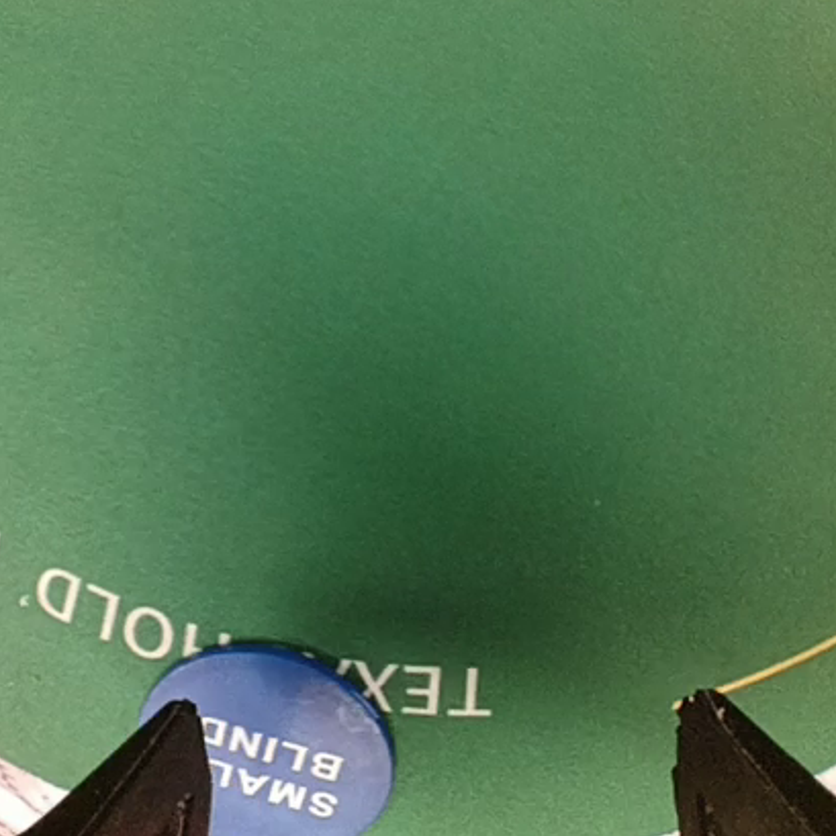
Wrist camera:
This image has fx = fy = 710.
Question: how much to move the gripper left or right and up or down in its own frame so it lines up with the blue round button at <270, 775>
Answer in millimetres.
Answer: 32 millimetres left, 28 millimetres down

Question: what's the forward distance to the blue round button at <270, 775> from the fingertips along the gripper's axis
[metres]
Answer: 0.011 metres

